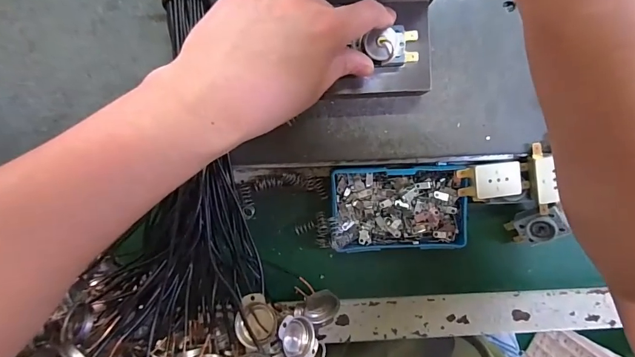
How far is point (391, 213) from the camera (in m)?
0.321
